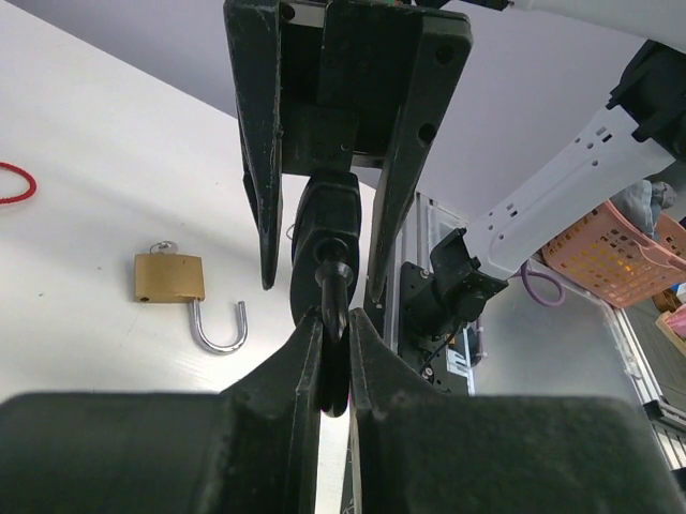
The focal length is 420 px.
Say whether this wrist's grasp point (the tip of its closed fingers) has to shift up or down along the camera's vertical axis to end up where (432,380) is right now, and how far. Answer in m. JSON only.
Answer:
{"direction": "down", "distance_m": 0.126}

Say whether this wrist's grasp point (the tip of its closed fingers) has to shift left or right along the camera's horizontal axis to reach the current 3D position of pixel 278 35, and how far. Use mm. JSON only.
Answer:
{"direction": "left", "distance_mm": 23}

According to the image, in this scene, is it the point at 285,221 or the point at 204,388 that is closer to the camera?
the point at 204,388

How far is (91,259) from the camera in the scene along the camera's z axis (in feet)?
1.363

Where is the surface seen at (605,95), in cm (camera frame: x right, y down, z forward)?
(41.3, -26.5, 65.5)

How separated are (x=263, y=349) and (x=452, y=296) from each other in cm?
22.3

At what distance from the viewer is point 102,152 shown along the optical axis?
1.665 feet

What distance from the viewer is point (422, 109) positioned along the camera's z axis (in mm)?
181

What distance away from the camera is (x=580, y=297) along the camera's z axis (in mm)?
858

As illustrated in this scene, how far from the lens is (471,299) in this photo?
0.472 meters

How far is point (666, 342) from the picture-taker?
9.930 feet

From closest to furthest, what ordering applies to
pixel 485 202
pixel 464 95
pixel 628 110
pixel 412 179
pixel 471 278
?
pixel 412 179, pixel 628 110, pixel 471 278, pixel 464 95, pixel 485 202

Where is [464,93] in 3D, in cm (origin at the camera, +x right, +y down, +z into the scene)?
(19.5, -27.5, 67.6)

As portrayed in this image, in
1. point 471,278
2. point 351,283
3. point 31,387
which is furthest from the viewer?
point 471,278

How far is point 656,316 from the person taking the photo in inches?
127.78

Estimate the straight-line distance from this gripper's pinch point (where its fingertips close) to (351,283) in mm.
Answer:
12

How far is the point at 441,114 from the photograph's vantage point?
18.3cm

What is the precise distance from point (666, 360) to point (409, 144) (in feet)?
11.525

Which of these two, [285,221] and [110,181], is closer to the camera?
[110,181]

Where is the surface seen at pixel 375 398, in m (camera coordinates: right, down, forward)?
(0.005, 0.024, 0.072)

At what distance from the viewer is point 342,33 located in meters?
0.173

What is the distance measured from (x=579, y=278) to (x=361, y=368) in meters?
0.918

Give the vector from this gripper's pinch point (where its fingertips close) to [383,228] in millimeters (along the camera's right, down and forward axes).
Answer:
(21, -34, 45)

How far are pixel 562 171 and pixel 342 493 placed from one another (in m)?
0.368

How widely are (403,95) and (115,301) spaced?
1.143 feet

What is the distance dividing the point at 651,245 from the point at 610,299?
6.43 inches

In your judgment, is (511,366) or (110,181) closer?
(110,181)
